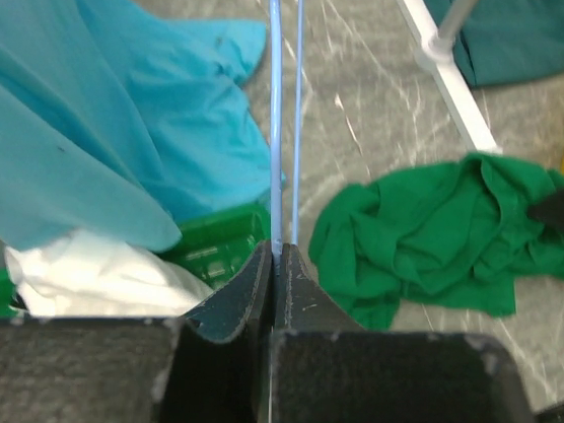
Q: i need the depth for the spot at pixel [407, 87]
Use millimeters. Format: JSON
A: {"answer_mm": 547}
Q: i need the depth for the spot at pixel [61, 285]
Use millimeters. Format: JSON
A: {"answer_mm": 269}
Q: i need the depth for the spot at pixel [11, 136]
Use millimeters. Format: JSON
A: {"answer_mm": 170}
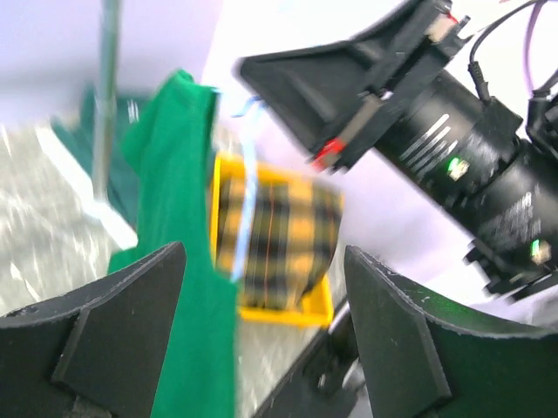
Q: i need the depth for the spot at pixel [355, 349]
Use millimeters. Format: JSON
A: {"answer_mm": 632}
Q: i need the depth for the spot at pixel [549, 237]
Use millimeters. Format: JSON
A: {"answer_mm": 164}
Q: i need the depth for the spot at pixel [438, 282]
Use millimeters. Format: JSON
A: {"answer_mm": 820}
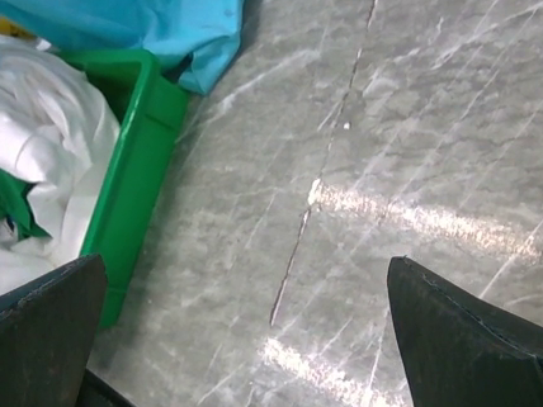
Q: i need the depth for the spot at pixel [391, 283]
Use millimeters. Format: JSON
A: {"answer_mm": 147}
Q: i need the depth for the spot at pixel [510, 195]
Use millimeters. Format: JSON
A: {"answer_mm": 279}
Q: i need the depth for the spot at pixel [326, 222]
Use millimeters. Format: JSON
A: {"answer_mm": 341}
